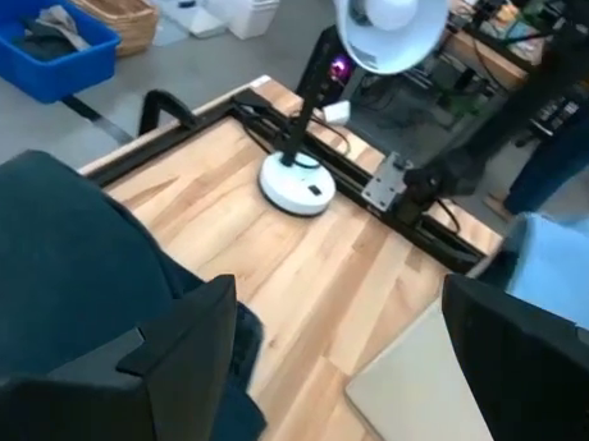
**Question:** Along the viewing direction, how far away is point (512, 206)?
**Answer:** 2459 millimetres

**Question:** Tell me the distance from the camera to point (578, 387).
**Answer:** 59 millimetres

**Question:** Looking at this photo, what's the depth of point (24, 263)?
**Answer:** 279 millimetres

**Question:** Give me the depth of point (393, 108).
**Answer:** 2873 millimetres

**Question:** please estimate depth for point (232, 269)
**Answer:** 560 millimetres

**Question:** Answer this for the image: point (5, 171) closer to the camera than point (200, 198)?
**Answer:** yes

